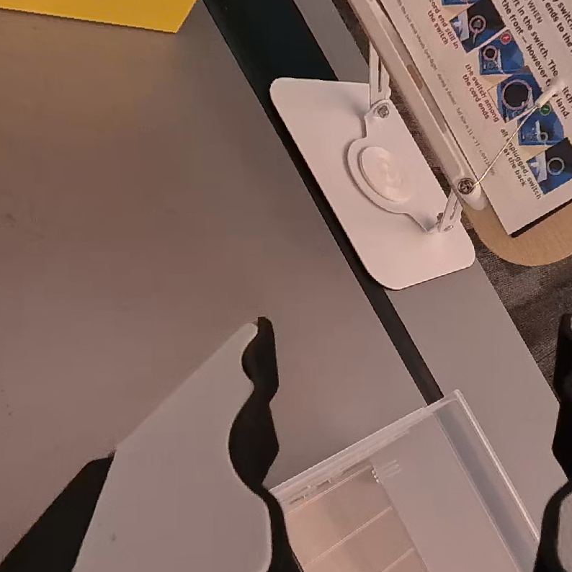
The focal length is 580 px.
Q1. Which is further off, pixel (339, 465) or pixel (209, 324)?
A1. pixel (209, 324)

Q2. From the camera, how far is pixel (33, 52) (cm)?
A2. 47.1 cm

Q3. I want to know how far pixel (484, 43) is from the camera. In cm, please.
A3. 41.1 cm

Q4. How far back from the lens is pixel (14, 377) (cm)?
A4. 35.0 cm

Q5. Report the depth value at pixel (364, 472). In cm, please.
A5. 41.3 cm

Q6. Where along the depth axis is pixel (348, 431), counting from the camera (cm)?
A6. 42.6 cm

